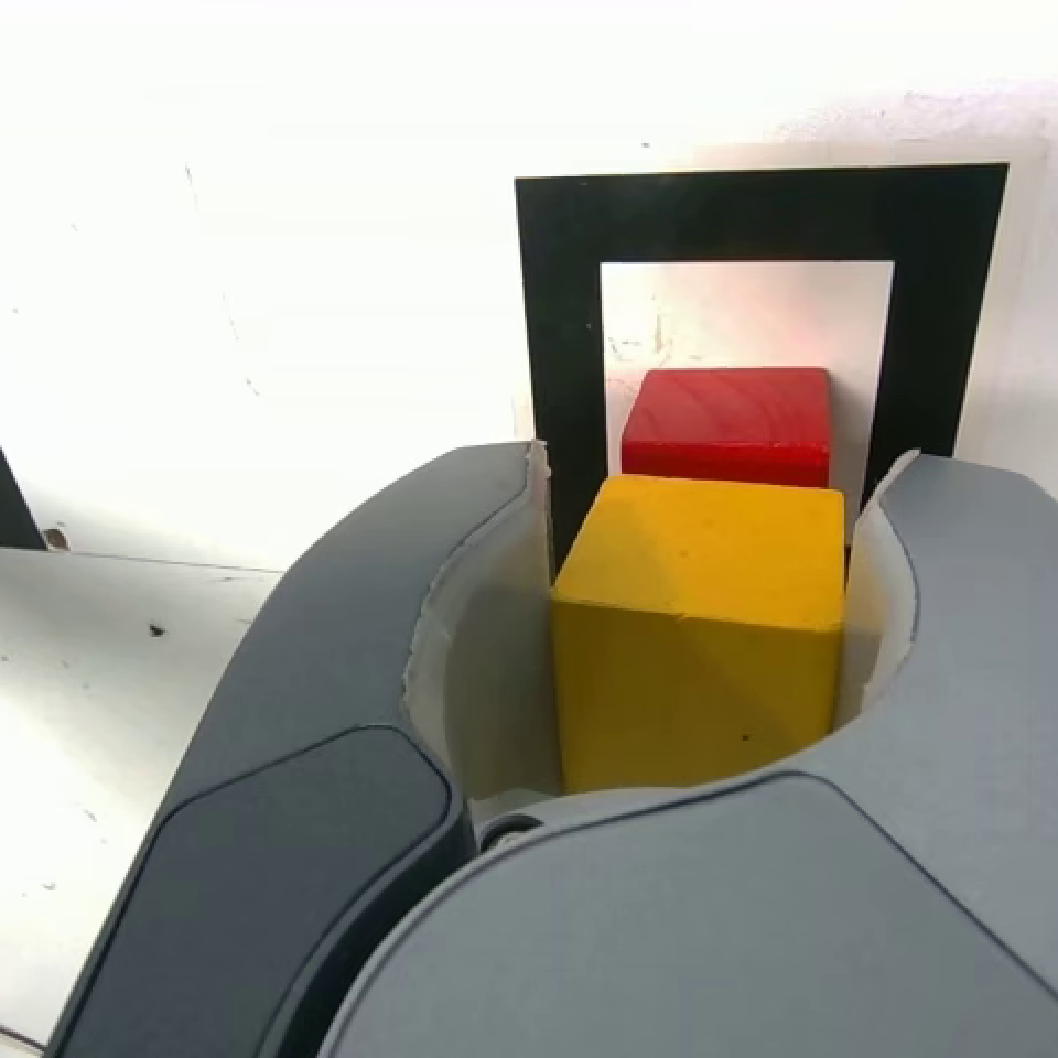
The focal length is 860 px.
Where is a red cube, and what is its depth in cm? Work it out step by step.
Position in the image: (719, 424)
Edges: (624, 427), (829, 427)
Span in pixels = 829 − 624 = 205 px
Real span ≈ 3.9 cm
Distance = focal length × real span ÷ span in pixels = 860 × 3.9 ÷ 205 = 16.4 cm
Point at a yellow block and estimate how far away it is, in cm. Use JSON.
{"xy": [750, 571], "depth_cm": 11.8}
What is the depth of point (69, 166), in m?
0.206
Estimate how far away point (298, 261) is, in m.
0.206
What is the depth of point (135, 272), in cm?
21.8
